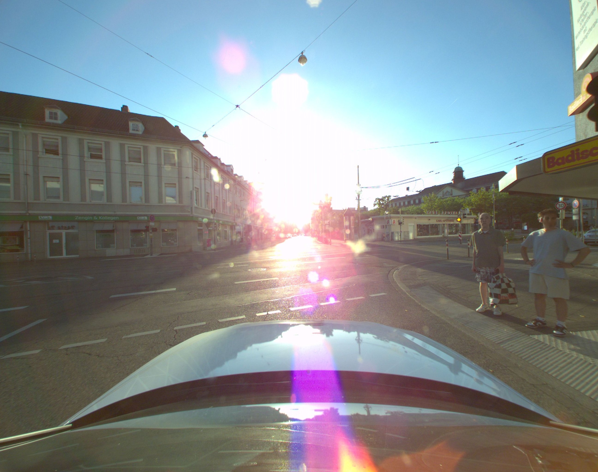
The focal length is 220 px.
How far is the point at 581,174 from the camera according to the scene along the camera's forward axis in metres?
6.23

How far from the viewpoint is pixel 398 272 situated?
327 inches

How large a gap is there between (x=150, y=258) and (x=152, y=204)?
7.34m

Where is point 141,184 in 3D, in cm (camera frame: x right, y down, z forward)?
(-1567, -484, 2169)

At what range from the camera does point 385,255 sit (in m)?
13.7

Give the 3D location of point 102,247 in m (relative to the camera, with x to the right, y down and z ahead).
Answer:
(-18.29, 1.12, 20.39)

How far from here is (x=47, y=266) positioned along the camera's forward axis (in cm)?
1447

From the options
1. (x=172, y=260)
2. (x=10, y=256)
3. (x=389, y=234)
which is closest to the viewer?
(x=172, y=260)

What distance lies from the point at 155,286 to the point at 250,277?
9.46 ft

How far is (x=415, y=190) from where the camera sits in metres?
22.3

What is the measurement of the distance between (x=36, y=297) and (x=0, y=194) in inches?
847

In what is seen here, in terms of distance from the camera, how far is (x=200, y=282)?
738cm

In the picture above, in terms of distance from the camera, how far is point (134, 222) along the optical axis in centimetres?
2131

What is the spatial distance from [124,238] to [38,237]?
18.9ft

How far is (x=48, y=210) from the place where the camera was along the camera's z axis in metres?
19.0

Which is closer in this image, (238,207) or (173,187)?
(173,187)

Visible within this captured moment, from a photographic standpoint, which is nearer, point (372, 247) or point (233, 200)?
point (372, 247)

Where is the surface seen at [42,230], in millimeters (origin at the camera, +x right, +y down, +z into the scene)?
(-21911, -375, 18807)

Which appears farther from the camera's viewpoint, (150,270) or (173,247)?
(173,247)

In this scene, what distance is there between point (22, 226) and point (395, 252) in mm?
29148

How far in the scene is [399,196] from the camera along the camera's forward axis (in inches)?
1014

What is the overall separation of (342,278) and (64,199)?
25.4 metres

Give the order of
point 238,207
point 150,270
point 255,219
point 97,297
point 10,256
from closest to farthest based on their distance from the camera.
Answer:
point 97,297, point 150,270, point 10,256, point 238,207, point 255,219
